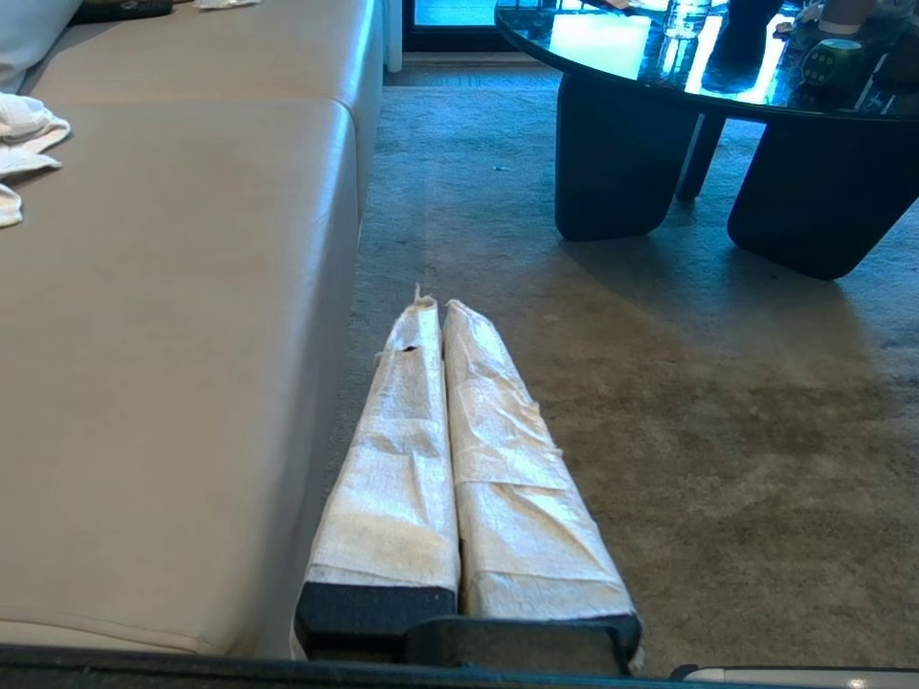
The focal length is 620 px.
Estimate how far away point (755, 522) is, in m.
0.830
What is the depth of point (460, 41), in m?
2.280
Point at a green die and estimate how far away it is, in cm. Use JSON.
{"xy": [833, 60], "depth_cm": 81.6}
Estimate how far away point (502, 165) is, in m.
1.586
